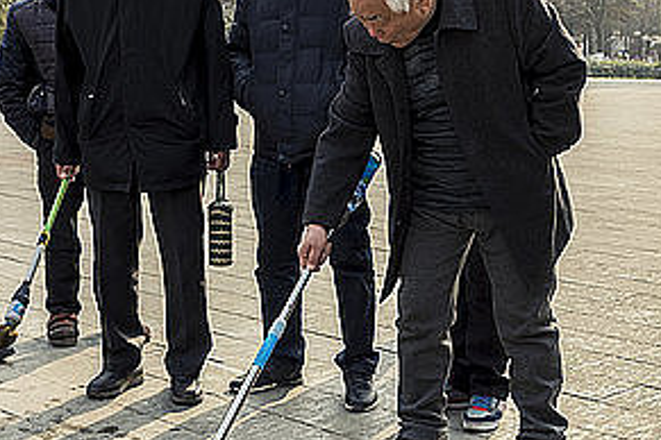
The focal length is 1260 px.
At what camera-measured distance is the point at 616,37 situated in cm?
6225

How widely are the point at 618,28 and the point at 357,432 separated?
5514 cm

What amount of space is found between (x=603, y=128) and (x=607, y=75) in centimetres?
2466

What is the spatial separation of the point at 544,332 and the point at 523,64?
79 centimetres

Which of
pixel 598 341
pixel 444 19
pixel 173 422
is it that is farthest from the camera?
pixel 598 341

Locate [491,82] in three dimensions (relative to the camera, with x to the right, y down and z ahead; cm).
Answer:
(45, -39, 357)

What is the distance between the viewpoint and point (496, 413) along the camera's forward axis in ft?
14.2

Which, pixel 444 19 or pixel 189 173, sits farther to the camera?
pixel 189 173

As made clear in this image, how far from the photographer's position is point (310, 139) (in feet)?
14.7

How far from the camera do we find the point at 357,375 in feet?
15.1

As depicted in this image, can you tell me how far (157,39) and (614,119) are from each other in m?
17.2

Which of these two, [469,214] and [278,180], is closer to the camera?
[469,214]

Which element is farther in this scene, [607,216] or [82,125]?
[607,216]

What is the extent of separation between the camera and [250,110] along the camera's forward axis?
4.63 metres

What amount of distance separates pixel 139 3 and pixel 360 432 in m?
1.70

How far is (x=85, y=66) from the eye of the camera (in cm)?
464

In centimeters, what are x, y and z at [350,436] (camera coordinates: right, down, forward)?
(7, 73, 424)

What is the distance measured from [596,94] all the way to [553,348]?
2632 cm

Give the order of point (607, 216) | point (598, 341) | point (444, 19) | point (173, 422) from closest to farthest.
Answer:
point (444, 19), point (173, 422), point (598, 341), point (607, 216)

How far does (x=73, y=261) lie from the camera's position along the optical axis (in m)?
5.56

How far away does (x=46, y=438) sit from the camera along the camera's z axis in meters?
4.19

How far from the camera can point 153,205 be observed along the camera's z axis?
465cm

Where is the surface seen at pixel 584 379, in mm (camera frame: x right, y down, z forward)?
(975, 615, 4891)
